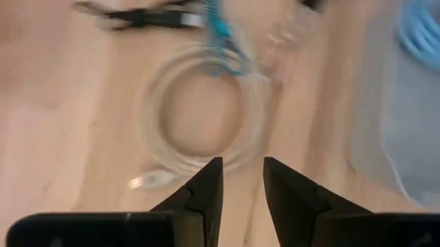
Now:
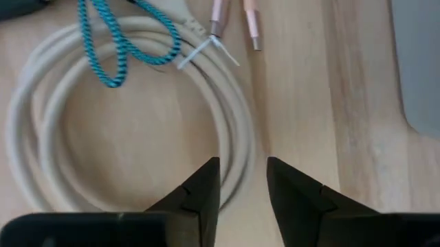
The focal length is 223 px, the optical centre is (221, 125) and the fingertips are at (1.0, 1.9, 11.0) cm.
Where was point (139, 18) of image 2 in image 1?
[231, 51]
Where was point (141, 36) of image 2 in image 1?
[228, 60]
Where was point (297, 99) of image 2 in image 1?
[292, 126]
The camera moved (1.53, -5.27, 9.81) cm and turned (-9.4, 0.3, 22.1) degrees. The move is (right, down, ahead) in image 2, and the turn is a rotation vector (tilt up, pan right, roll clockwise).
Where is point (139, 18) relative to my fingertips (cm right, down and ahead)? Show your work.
Same point in image 1: (231, 51)
Lens distortion: small
Corrected for the turn = (231, 51) rotated by (9.4, -0.3, -22.1) degrees = (193, 11)
Shift in x = 193 - 139 = 54 px
Pixels from centre = 193 - 221 = -28 px
Depth = (focal length × move right - pixels from centre × move ahead) / shift = (223 × 1.53 - (-28) × 9.81) / 54 = (341.19 - (-274.68)) / 54 = 615.87 / 54 = 11.4 cm
Right of the camera = (x - centre x) × depth / focal length = (139 - 221) × 11.4 / 223 = -4.2 cm
Down from the camera = (y - centre y) × depth / focal length = (18 - 125) × 11.4 / 223 = -5.5 cm
From the fingertips = (right, down, depth) - fingertips = (-4.2, -5.5, 11.4) - (1.0, 1.9, 11.0) = (-5.2, -7.4, 0.4) cm
Would closing now pinch that exact spot? no
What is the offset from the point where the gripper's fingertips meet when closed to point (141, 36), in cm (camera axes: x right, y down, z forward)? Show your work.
Same point in image 1: (228, 60)
Lens distortion: small
Corrected for the turn = (228, 60) rotated by (9.4, -0.3, -22.1) degrees = (193, 21)
Shift in x = 193 - 141 = 52 px
Pixels from centre = 193 - 221 = -28 px
Depth = (focal length × move right - pixels from centre × move ahead) / shift = (223 × 1.53 - (-28) × 9.81) / 52 = (341.19 - (-274.68)) / 52 = 615.87 / 52 = 11.8 cm
Right of the camera = (x - centre x) × depth / focal length = (141 - 221) × 11.8 / 223 = -4.2 cm
Down from the camera = (y - centre y) × depth / focal length = (36 - 125) × 11.8 / 223 = -4.7 cm
From the fingertips = (right, down, depth) - fingertips = (-4.2, -4.7, 11.8) - (1.0, 1.9, 11.0) = (-5.2, -6.6, 0.8) cm
Would closing now pinch that exact spot? no
